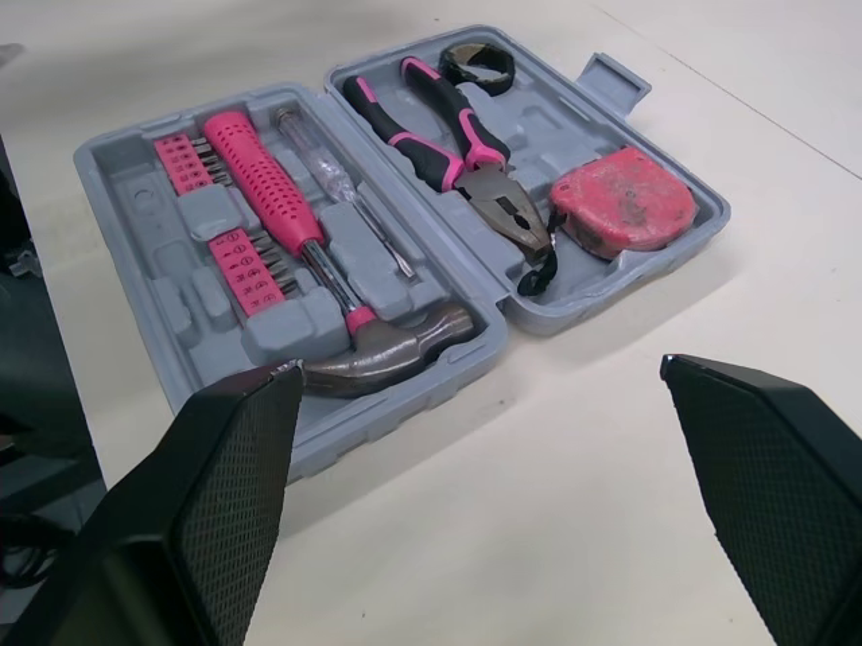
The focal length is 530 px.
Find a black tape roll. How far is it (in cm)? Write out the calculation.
Position in the image: (472, 54)
Endpoints: (441, 54), (514, 77)
Size in the image = sqrt((514 - 441)^2 + (77 - 54)^2) = 77 px
Real size: about 4.6 cm
Distance from the camera = focal length * real size / size in the image = 530 * 4.6 / 77 = 31.7 cm
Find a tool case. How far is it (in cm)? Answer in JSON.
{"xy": [558, 124], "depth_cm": 29.0}
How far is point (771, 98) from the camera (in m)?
0.335
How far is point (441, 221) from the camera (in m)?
0.240
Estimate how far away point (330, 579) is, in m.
0.165
